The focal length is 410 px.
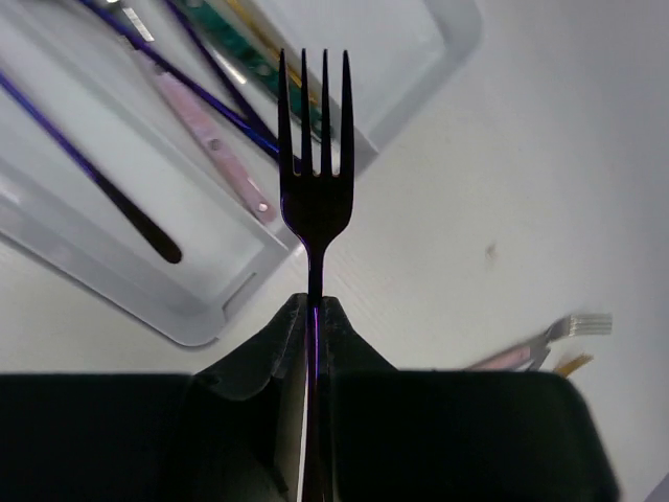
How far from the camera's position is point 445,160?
0.30 meters

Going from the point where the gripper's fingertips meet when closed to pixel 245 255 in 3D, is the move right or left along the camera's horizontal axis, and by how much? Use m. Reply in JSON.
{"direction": "left", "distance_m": 0.049}

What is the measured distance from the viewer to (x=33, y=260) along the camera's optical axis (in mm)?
221

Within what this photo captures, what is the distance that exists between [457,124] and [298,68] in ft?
0.42

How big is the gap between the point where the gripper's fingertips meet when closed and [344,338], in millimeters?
50

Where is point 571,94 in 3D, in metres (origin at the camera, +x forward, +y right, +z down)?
(0.330, 0.197, -0.133)

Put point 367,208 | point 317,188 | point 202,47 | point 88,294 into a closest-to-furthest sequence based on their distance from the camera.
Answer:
point 317,188 → point 202,47 → point 88,294 → point 367,208

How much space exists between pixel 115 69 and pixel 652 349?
2.110ft

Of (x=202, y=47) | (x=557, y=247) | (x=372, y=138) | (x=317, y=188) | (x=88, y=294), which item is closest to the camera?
(x=317, y=188)

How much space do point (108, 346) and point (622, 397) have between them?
1.963 ft

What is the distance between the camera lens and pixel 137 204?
229 millimetres

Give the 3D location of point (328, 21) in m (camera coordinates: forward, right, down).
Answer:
(0.237, -0.001, -0.138)

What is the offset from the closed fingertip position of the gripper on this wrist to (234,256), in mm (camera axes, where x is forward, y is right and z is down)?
(111, -55, -18)

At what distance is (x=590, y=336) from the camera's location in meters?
0.45

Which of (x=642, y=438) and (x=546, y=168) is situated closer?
(x=546, y=168)

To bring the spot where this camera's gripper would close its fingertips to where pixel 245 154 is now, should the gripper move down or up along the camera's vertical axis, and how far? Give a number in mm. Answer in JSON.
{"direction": "up", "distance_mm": 78}

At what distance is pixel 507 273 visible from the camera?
0.37m

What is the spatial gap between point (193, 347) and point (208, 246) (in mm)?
73

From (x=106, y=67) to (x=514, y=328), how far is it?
1.269ft

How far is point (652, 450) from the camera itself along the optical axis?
0.61 m

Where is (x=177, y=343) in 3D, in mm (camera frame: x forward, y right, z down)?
(269, -101, 57)

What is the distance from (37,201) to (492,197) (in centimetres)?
31.1

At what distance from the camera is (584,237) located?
39.3 centimetres

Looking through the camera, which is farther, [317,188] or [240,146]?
[240,146]

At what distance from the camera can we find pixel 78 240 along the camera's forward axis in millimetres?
224

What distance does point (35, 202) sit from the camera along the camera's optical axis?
210 millimetres

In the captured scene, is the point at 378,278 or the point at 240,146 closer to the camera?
the point at 240,146
